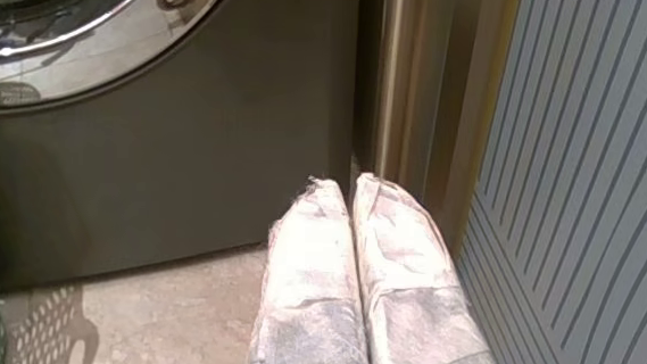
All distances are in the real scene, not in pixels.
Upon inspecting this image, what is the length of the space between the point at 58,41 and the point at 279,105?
0.785 ft

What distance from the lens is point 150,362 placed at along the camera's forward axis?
0.836 meters

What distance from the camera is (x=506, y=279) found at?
402 millimetres

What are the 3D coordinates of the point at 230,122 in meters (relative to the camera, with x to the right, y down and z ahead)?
(-0.101, -0.064, 0.790)

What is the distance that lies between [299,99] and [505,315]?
1.457ft

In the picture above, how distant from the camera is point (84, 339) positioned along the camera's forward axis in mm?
854

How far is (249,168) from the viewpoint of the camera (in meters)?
0.846

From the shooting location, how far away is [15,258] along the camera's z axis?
0.853 metres

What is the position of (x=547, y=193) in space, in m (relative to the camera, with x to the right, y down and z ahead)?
(0.103, 0.006, 0.345)

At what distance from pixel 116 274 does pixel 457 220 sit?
586mm

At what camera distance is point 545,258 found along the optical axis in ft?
1.166

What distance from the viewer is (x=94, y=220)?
0.835 meters

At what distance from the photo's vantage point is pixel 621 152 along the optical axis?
28.6 cm

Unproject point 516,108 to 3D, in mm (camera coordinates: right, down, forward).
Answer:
(94, -36, 367)

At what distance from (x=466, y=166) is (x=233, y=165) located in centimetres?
45.2

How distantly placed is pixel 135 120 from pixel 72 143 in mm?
71

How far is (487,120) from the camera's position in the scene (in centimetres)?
40.1
